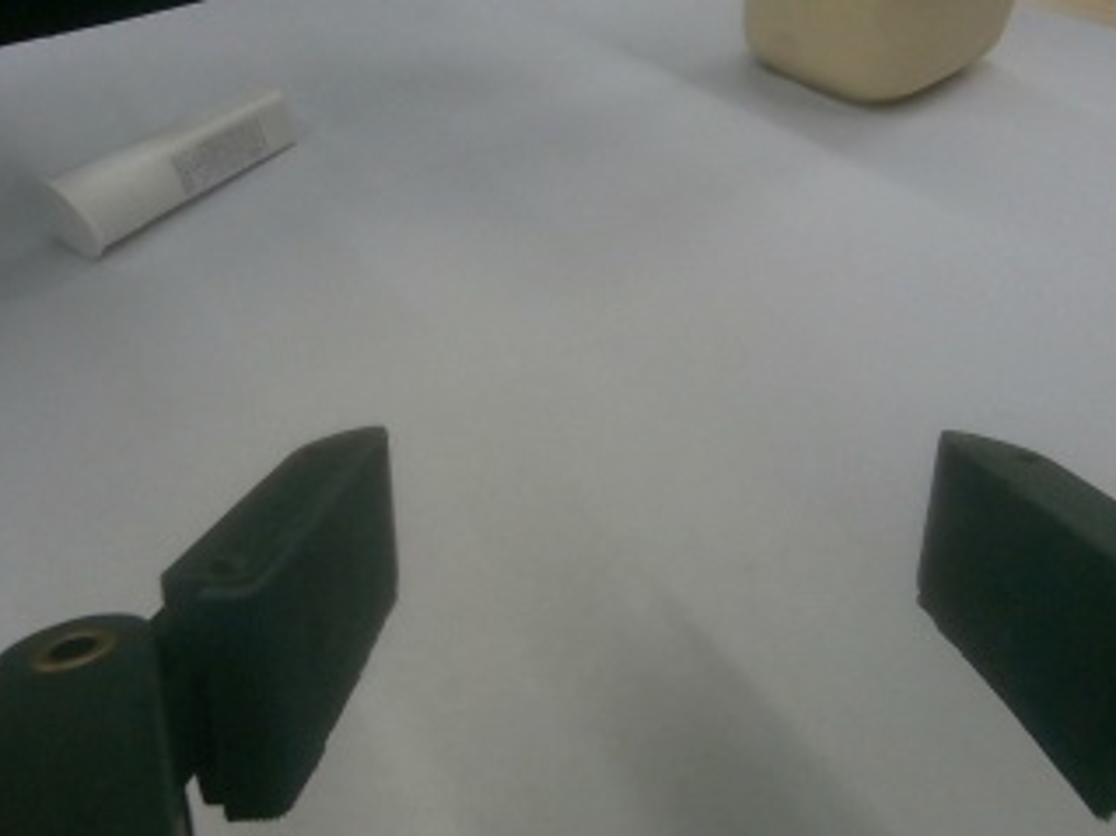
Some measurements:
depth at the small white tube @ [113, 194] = 0.24 meters
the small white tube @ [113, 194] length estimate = 0.09 meters
